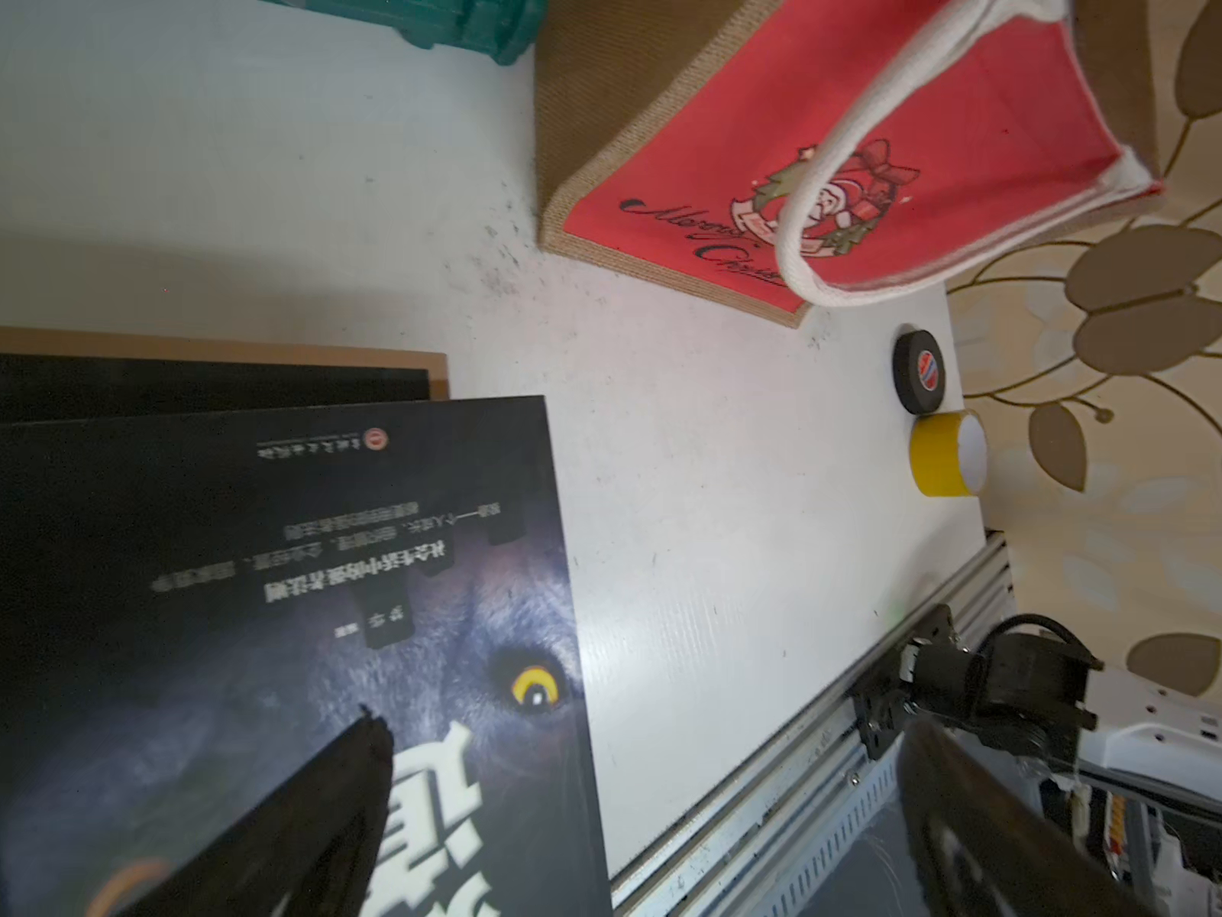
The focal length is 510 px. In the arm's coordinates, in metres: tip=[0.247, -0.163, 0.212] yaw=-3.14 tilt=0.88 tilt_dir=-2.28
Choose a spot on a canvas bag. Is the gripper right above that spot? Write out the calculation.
Canvas bag: pixel (813, 84)
Where the gripper would land: (470, 657)
Error right in the picture ≈ 0.104 m
Error up in the picture ≈ 0.207 m
Picture right, in the arm's axes = (cos(yaw), sin(yaw)) = (cos(-3.14), sin(-3.14)) = (-1.000, -0.002)
Picture up, in the arm's axes = (-sin(yaw), cos(yaw)) = (0.002, -1.000)
Move = error right * picture right + error up * picture up = 0.104 * (-1.000, -0.002) + 0.207 * (0.002, -1.000) = (-0.104, -0.207) m
Target = tip + move = (0.247, -0.163) + (-0.104, -0.207) = (0.143, -0.370) m
Distance to move = sqrt((-0.104)^2 + (-0.207)^2) = 0.232 m
Lined up (within 0.02 m)? 0.232 >= 0.02, so no
